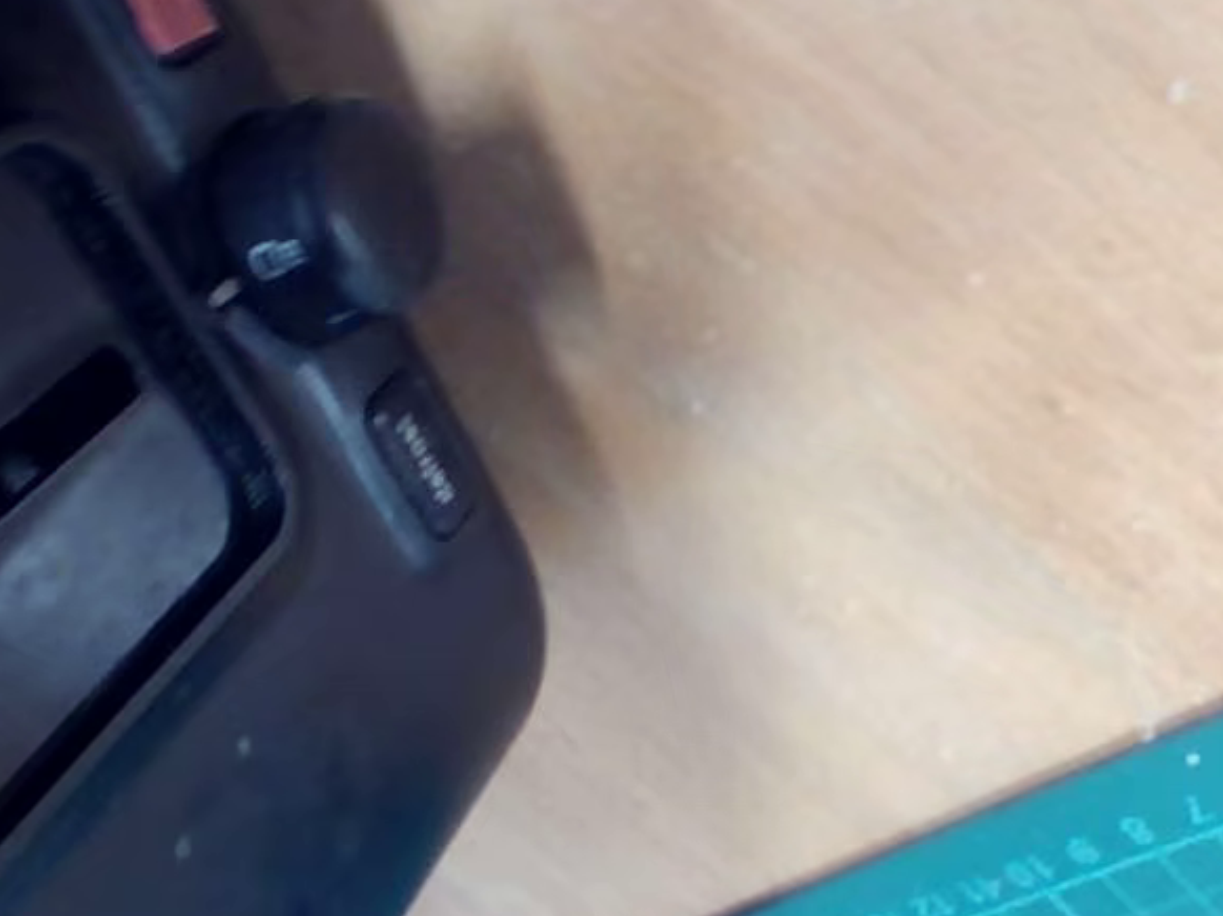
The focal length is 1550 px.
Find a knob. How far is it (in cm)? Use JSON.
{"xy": [330, 232], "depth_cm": 23.2}
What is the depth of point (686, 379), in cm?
30.1
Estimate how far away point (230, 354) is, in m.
0.24
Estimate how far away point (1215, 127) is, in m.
0.23
